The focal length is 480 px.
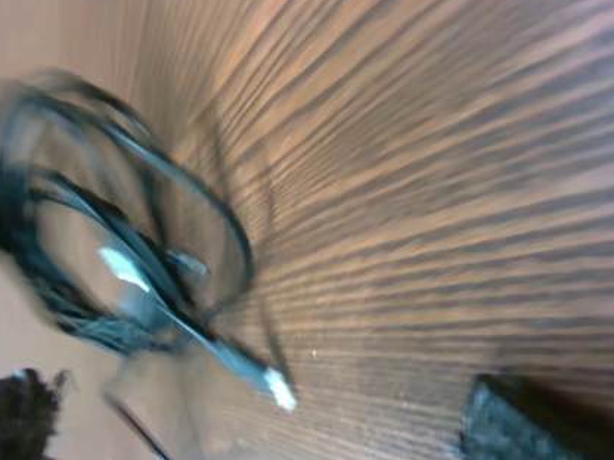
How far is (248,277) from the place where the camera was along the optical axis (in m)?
0.201

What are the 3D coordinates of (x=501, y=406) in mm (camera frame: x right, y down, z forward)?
(32, 29, 82)

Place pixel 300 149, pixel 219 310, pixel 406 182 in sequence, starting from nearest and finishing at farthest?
pixel 406 182 → pixel 300 149 → pixel 219 310

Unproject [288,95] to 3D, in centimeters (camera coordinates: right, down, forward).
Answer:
(-0.6, -4.3, 15.2)

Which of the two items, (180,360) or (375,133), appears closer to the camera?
(375,133)

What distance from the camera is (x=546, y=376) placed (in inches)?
3.67

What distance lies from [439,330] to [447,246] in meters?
0.021

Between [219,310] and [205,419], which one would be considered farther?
[205,419]

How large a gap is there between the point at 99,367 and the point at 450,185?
855 millimetres

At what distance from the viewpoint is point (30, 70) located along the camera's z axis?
75.5cm

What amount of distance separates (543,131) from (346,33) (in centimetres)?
5.9

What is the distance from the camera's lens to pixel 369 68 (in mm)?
118

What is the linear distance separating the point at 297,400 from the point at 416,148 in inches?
4.42

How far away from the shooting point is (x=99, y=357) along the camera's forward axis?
0.815m

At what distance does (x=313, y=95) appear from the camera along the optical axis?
14.0 centimetres

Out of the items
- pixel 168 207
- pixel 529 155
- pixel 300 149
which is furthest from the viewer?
pixel 168 207

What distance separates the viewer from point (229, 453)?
0.262 meters

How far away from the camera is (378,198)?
4.88 inches

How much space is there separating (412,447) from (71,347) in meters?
0.870

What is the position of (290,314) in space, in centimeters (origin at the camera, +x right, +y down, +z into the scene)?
(-0.6, 3.1, 17.6)

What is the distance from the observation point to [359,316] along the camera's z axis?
139 millimetres

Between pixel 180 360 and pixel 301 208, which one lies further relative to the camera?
pixel 180 360
